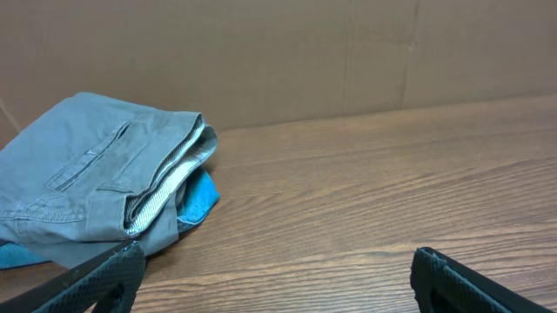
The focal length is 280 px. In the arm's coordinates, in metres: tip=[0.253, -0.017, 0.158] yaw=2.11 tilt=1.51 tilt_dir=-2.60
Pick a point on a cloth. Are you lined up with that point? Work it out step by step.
Cloth: pixel (103, 159)
Going straight down, the gripper lands: below the image
Gap right in the image ≈ -0.215 m
Gap up in the image ≈ 0.224 m
Image right, in the arm's axes = (cos(yaw), sin(yaw)) = (cos(2.11), sin(2.11)) = (-0.513, 0.858)
Image up, in the arm's axes = (-sin(yaw), cos(yaw)) = (-0.858, -0.513)
Move = gap right × image right + gap up × image up = -0.215 × (-0.513, 0.858) + 0.224 × (-0.858, -0.513) = (-0.082, -0.299) m
Target = tip + move = (0.253, -0.017) + (-0.082, -0.299) = (0.171, -0.316) m
Distance to move = √((-0.082)² + (-0.299)²) = 0.310 m
Lined up (within 0.02 m)? 0.310 ≥ 0.02, so no
